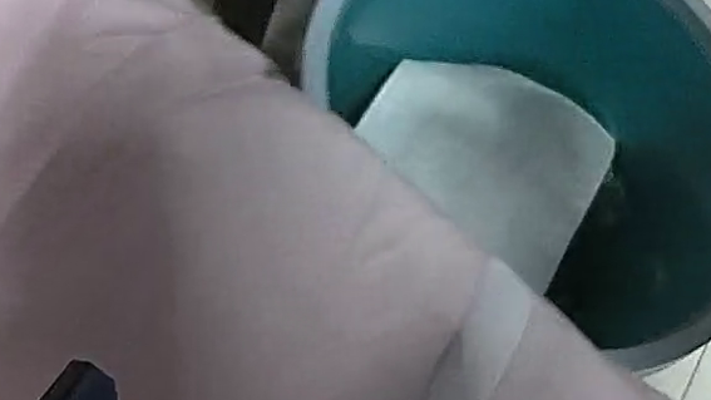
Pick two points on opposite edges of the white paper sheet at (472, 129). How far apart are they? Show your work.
Physical span ≈ 13.8 cm
Edges: (395, 67), (583, 219)
Span in pixels = sqrt((583 - 395)^2 + (219 - 67)^2) = 242 px
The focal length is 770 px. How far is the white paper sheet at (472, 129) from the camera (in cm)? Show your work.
Depth = focal length * physical span / span in pixels = 770 * 13.8 / 242 = 43.9 cm
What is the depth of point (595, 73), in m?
0.447
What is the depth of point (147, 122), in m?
0.188
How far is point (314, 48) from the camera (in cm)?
30.3
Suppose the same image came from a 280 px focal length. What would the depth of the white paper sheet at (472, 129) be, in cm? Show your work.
Depth = focal length * physical span / span in pixels = 280 * 13.8 / 242 = 16.0 cm
